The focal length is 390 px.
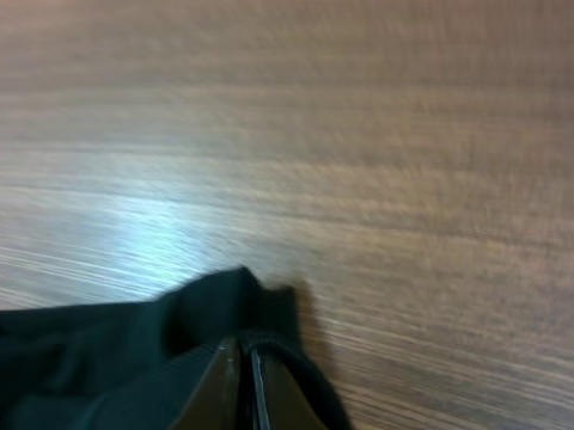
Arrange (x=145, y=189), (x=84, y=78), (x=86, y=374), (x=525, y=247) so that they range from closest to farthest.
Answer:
(x=525, y=247)
(x=86, y=374)
(x=145, y=189)
(x=84, y=78)

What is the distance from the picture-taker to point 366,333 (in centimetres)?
16.2

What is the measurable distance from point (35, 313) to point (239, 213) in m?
0.122

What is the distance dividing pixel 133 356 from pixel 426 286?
0.130 metres

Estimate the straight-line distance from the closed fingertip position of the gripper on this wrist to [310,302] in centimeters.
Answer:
7.9

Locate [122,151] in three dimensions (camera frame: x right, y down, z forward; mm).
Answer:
(-98, -38, 223)

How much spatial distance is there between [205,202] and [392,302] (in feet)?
0.335

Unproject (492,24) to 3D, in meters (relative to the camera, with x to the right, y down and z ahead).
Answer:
(0.091, -0.085, 0.179)

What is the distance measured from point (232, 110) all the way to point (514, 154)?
0.133 meters

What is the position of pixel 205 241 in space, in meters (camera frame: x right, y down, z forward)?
(-0.042, 0.014, 0.193)

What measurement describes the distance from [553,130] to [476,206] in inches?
1.63

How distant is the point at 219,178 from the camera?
200 millimetres

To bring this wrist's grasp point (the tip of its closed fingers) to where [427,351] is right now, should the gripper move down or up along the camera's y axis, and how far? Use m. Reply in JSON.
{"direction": "down", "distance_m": 0.018}

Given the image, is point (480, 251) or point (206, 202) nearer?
point (480, 251)

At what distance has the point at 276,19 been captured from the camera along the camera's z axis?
0.214 metres

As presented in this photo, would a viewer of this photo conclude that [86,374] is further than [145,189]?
No

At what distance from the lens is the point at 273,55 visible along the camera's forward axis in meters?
0.208

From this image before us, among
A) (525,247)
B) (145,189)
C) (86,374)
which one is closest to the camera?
(525,247)

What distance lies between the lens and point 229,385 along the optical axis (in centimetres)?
6.7

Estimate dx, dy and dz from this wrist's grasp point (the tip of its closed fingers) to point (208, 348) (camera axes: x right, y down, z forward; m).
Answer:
(-0.024, 0.021, 0.065)

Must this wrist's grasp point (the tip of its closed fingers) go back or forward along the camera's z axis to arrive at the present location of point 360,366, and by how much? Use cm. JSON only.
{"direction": "forward", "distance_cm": 6.5}

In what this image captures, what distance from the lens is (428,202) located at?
168 mm

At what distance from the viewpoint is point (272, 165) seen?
0.193 m

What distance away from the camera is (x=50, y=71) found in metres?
0.261

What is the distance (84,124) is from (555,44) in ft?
0.824

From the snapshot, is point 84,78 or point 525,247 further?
point 84,78

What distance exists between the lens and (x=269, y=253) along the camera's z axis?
18.2 cm
